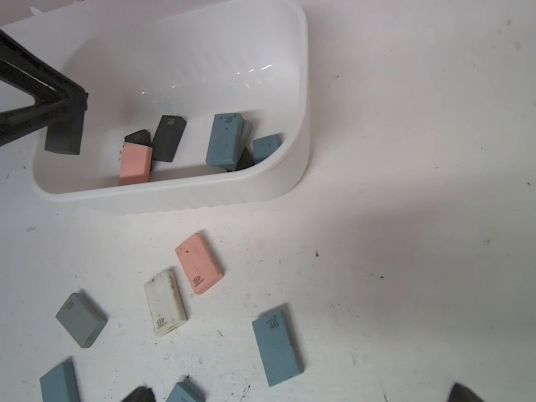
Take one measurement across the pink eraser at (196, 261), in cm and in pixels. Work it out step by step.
Actual size ≈ 4.6 cm
Opposite edges: (185, 240), (210, 286)
Size in the image = √((210 − 185)² + (286 − 240)²) = 52 px
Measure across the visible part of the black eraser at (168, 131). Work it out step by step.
Actual size ≈ 4.7 cm
Opposite edges: (158, 161), (175, 115)
Size in the image = √((175 − 158)² + (161 − 115)²) = 49 px
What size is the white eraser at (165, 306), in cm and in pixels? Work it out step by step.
Actual size ≈ 4.6 cm
Opposite edges: (156, 275), (172, 330)
Size in the image = √((172 − 156)² + (330 − 275)²) = 57 px
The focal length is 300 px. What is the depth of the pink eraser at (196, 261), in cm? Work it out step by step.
Distance from the camera = focal length × actual size / size in the image = 300 × 4.6 / 52 = 26.5 cm
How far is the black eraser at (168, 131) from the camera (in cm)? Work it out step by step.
Distance from the camera = focal length × actual size / size in the image = 300 × 4.7 / 49 = 28.8 cm
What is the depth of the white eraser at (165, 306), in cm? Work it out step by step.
Distance from the camera = focal length × actual size / size in the image = 300 × 4.6 / 57 = 24.2 cm
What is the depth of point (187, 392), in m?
0.222
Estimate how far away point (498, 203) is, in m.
0.217
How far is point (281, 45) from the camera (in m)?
0.278
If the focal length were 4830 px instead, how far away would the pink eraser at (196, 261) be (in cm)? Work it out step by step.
Distance from the camera = focal length × actual size / size in the image = 4830 × 4.6 / 52 = 427.3 cm
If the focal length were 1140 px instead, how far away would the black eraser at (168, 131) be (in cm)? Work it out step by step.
Distance from the camera = focal length × actual size / size in the image = 1140 × 4.7 / 49 = 109.3 cm
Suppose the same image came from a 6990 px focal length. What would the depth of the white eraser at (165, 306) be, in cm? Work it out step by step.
Distance from the camera = focal length × actual size / size in the image = 6990 × 4.6 / 57 = 564.1 cm
